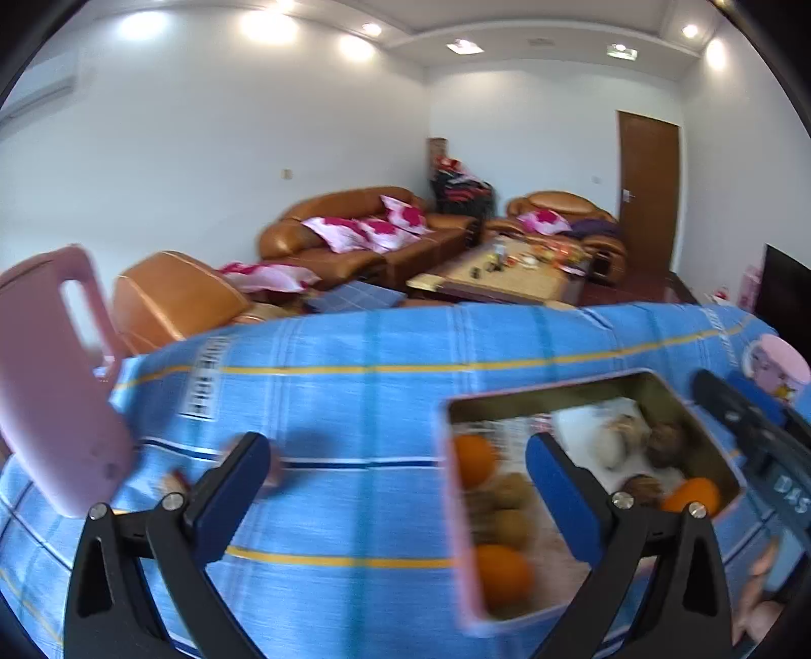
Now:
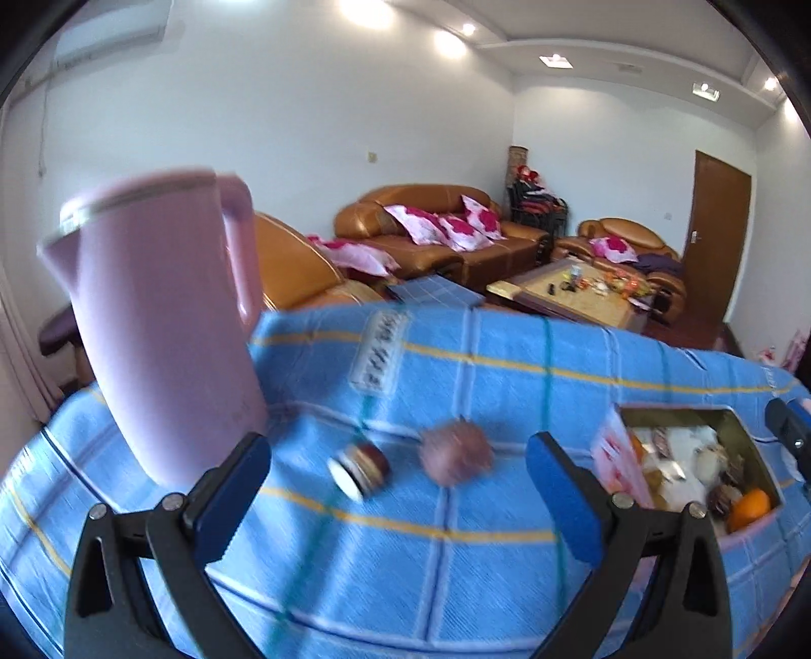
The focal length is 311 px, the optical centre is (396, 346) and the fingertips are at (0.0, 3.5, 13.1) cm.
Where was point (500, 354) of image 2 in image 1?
[316, 360]
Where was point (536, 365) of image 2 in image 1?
[356, 365]
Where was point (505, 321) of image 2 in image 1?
[325, 323]
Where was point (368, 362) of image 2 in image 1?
[192, 392]
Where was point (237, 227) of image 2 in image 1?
[86, 290]
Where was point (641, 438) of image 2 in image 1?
[509, 430]
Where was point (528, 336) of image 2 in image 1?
[349, 334]
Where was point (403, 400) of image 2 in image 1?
[223, 424]
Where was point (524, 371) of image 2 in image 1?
[343, 375]
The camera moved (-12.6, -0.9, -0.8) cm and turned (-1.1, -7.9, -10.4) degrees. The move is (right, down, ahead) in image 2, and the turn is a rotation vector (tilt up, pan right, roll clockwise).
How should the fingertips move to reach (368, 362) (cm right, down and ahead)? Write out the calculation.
Same point in image 1: (192, 392)
Lens distortion: too large to triangulate
Depth ~ 26.9 cm
Right of the camera = (x - centre x) * depth / focal length = (368 - 396) * 26.9 / 311 = -2.4 cm
Down from the camera = (y - centre y) * depth / focal length = (362 - 346) * 26.9 / 311 = 1.4 cm
Offset = (right, down, depth) - fingertips = (-2.4, 1.4, 26.9) - (0.0, 3.5, 13.1) = (-2.4, -2.1, 13.8) cm
Would the fingertips close on that exact spot? no
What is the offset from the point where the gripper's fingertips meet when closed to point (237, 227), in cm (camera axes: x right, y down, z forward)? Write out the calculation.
Same point in image 1: (86, 290)
Lens distortion: too large to triangulate
Depth ~ 23.4 cm
Right of the camera ~ -14.0 cm
Down from the camera ~ -10.5 cm
Offset = (right, down, depth) - fingertips = (-14.0, -10.5, 23.4) - (0.0, 3.5, 13.1) = (-14.0, -14.0, 10.3) cm
Would the fingertips close on that exact spot? no
